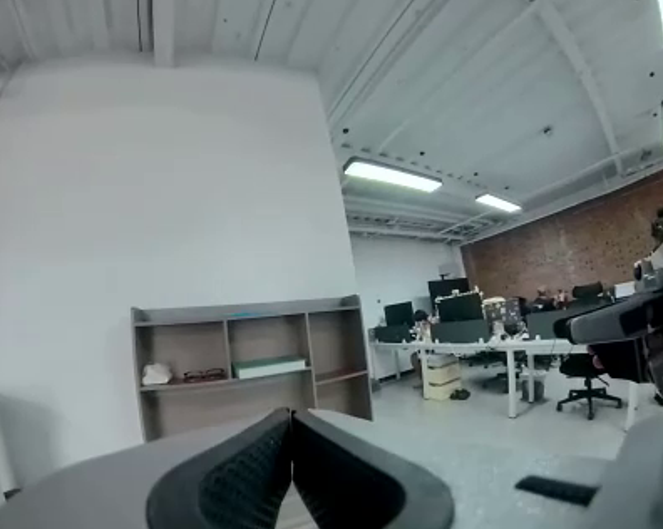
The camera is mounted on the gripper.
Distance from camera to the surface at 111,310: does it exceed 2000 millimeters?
no
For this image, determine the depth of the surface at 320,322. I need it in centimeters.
Approximately 110.8 centimeters.
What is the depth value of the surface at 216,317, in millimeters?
Estimated at 821 millimeters.
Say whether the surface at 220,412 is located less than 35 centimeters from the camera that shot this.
no
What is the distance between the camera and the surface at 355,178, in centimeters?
It's 310.7 centimeters away.
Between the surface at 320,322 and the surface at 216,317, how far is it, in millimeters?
Best guess: 465 millimeters.
